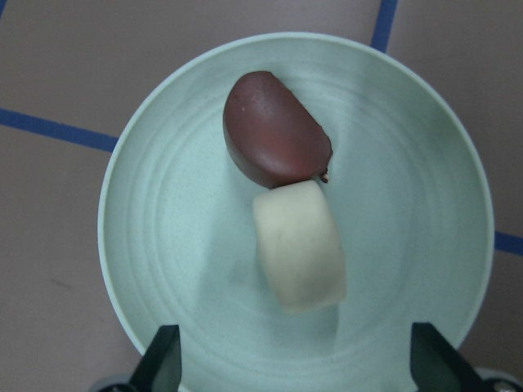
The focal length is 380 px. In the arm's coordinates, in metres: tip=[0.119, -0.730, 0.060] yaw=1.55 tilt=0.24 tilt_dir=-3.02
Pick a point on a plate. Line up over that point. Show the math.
Plate: pixel (407, 193)
Where the gripper would land: (289, 313)
Gap right in the image ≈ 0.067 m
Gap up in the image ≈ 0.065 m
Image right, in the arm's axes = (cos(yaw), sin(yaw)) = (cos(1.55), sin(1.55)) = (0.021, 1.000)
Image up, in the arm's axes = (-sin(yaw), cos(yaw)) = (-1.000, 0.021)
Move = gap right × image right + gap up × image up = 0.067 × (0.021, 1.000) + 0.065 × (-1.000, 0.021) = (-0.064, 0.068) m
New position = tip + move = (0.119, -0.730) + (-0.064, 0.068) = (0.055, -0.662) m
Distance to move = √((-0.064)² + 0.068²) = 0.093 m
Lined up to begin with (within 0.02 m)? 0.093 ≥ 0.02, so no
